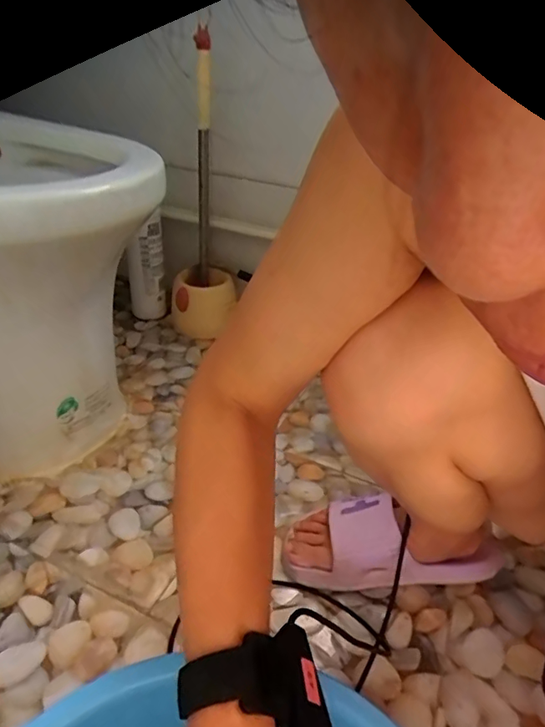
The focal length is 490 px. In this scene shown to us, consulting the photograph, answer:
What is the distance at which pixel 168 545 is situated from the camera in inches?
23.68

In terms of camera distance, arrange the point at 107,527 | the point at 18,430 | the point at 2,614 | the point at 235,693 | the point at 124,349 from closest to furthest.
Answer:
the point at 235,693, the point at 2,614, the point at 107,527, the point at 18,430, the point at 124,349

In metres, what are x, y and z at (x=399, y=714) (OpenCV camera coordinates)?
(0.120, 0.334, 0.464)

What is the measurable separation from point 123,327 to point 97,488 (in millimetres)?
481

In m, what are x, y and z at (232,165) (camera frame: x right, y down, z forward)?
(-0.074, -0.372, 0.915)

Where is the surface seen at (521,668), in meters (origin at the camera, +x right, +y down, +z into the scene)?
(0.258, 0.317, 0.507)

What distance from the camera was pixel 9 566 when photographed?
1.874 ft

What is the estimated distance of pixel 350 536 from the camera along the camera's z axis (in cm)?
56.8

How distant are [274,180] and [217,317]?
1.005 feet

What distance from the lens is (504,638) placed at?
1.751 feet

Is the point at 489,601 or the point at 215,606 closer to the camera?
the point at 215,606

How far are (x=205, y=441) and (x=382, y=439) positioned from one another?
114mm

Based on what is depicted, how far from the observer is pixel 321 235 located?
248 mm

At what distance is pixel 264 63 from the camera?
2.741 feet

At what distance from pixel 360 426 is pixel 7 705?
43.8cm

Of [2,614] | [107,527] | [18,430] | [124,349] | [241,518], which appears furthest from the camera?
[124,349]

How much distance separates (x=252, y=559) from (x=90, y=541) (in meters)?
0.383

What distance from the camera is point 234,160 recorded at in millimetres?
909

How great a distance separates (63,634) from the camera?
50.4cm

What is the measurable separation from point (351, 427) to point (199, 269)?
78.1 cm

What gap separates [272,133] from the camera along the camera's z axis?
0.921 m

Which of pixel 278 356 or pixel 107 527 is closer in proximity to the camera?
pixel 278 356

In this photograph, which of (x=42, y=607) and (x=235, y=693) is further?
(x=42, y=607)
